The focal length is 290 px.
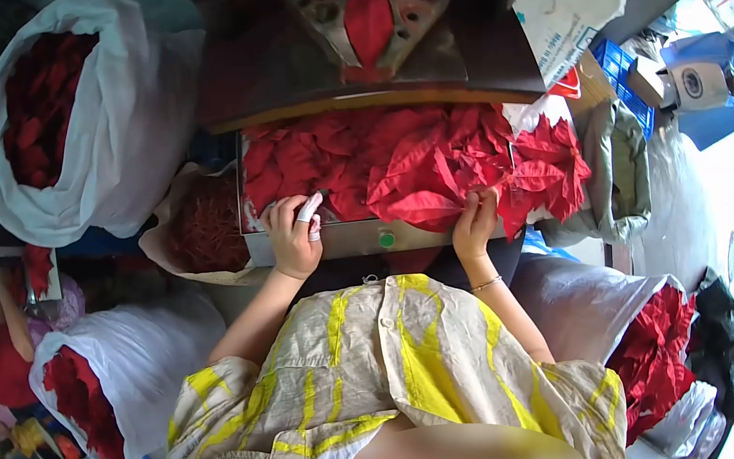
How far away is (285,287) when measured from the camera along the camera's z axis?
1.465ft

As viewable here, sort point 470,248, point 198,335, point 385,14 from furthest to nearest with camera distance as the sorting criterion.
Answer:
point 198,335 > point 470,248 > point 385,14

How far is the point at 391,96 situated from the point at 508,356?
32.8 centimetres

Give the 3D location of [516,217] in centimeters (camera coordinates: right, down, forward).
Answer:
(22.4, -1.7, 39.7)

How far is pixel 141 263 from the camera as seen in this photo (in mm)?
984

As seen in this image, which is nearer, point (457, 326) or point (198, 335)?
point (457, 326)

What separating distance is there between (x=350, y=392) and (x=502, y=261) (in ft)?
1.607

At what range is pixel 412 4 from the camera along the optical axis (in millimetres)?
240

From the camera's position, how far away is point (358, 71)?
262 millimetres

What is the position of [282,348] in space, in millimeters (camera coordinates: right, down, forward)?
(-86, 121, 270)

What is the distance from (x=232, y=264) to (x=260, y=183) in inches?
8.66

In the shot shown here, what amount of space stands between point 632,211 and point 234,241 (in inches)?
41.99

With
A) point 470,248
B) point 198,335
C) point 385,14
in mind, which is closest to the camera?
point 385,14

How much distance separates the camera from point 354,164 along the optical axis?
0.462 meters

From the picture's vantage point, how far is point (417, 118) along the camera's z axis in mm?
447

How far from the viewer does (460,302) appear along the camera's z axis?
0.307 m

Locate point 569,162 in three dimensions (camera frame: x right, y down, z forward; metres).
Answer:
(0.387, -0.126, 0.445)

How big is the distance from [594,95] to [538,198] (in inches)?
19.58

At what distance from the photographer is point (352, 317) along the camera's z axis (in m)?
0.293

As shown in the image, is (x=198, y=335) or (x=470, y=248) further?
(x=198, y=335)

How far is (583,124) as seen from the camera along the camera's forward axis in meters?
0.527

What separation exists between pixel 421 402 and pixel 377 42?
324 mm
